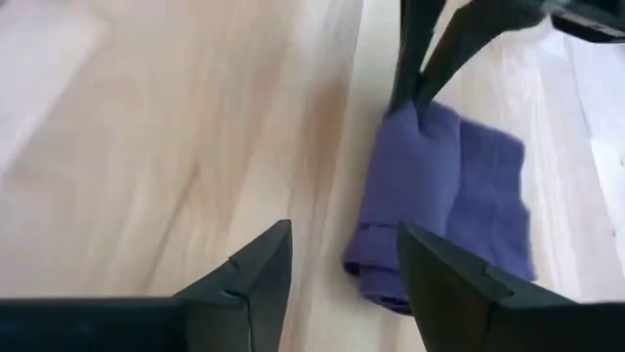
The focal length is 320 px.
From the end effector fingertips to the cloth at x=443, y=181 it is ten centimetres.
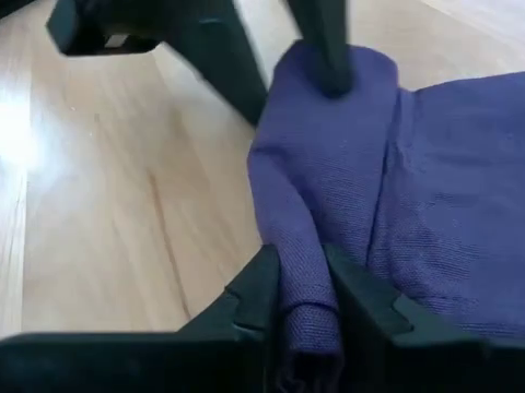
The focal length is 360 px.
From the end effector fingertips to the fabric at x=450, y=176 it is six centimetres.
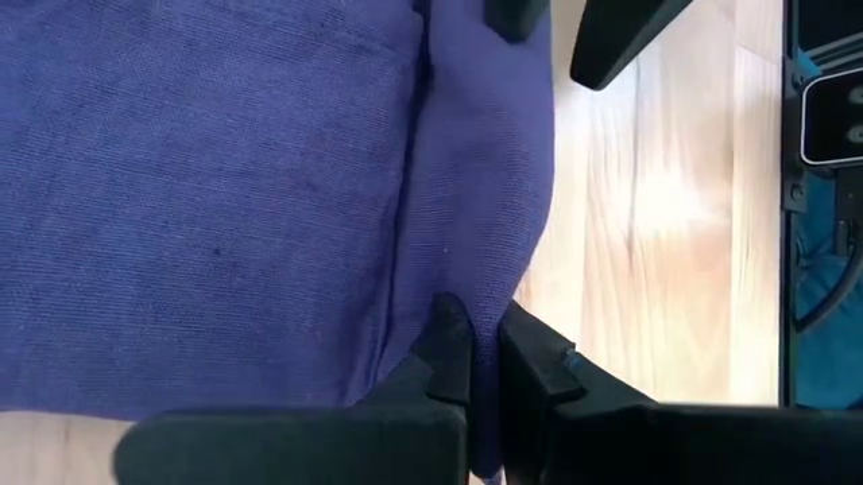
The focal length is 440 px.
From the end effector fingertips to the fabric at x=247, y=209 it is six centimetres.
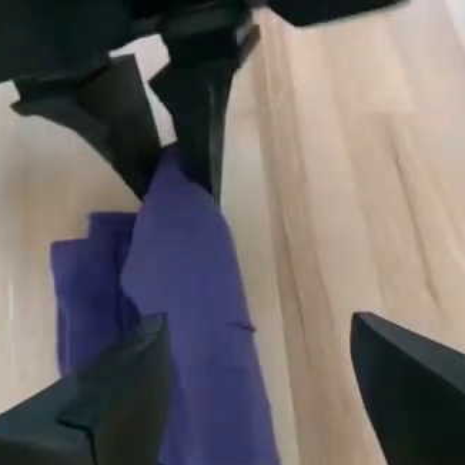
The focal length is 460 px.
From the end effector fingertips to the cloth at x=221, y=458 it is six centimetres.
